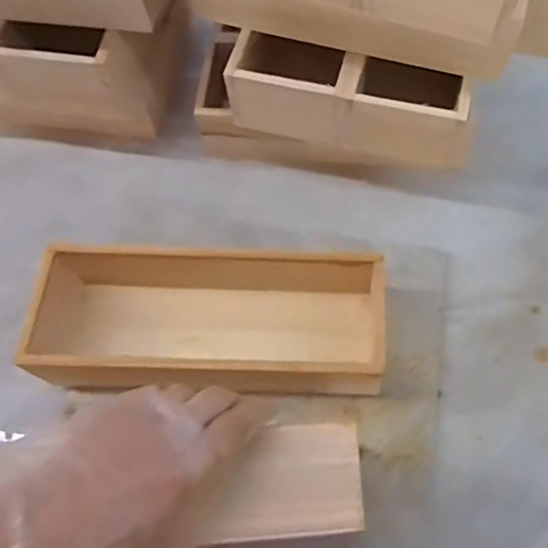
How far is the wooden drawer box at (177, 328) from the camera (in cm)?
44.7
